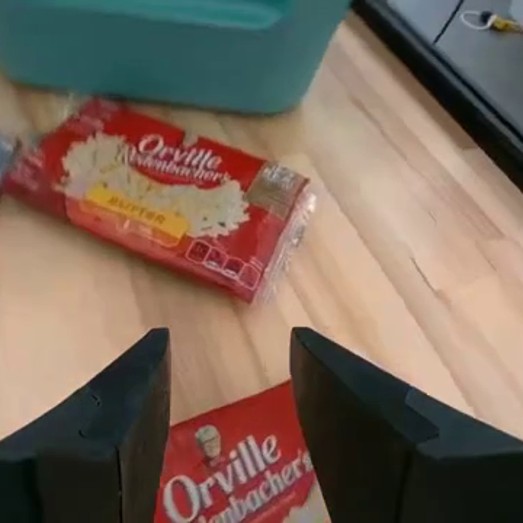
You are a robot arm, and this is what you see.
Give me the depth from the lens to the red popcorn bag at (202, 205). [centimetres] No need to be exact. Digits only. 27
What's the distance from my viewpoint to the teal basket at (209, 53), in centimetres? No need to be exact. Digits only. 29
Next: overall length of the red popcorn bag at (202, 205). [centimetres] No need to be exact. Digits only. 17
